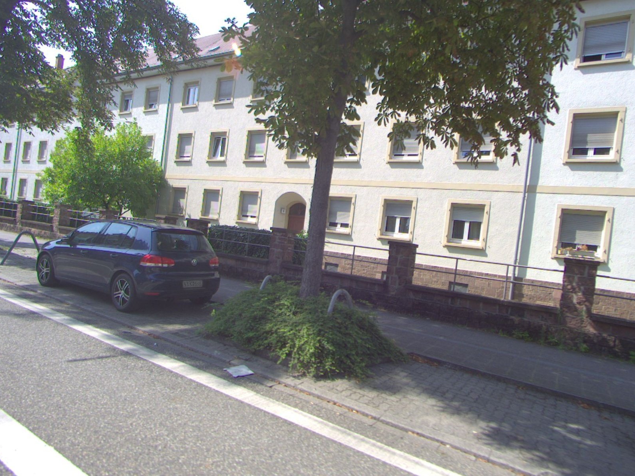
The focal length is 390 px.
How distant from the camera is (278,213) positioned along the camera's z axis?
19086 mm

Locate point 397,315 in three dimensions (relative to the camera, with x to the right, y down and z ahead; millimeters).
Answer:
(1776, 1651, 8545)

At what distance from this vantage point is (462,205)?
1426 centimetres

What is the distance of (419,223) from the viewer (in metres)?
15.0

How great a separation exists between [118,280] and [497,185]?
1205cm

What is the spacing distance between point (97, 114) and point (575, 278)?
14327 mm

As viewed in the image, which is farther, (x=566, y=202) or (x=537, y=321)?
(x=566, y=202)

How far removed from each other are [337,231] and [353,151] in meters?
11.2

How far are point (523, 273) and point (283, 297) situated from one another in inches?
408

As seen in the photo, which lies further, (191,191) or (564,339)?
(191,191)

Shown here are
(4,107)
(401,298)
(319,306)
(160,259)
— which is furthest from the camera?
(4,107)

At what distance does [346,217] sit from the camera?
667 inches

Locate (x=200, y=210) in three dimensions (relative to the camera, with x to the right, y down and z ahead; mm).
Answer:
(-6345, -1431, 21859)

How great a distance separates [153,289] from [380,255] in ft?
35.1

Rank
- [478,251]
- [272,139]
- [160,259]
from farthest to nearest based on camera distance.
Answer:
[478,251]
[160,259]
[272,139]

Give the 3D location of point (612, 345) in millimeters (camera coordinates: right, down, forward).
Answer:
(5212, 1819, 6579)

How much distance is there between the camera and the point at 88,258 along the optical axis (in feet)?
23.3

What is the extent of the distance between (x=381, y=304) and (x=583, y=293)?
4061 millimetres

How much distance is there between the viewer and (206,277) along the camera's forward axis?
719cm

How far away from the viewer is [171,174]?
2350 cm

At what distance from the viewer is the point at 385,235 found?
1589cm

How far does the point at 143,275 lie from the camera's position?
6480mm

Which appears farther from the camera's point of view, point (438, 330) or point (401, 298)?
point (401, 298)
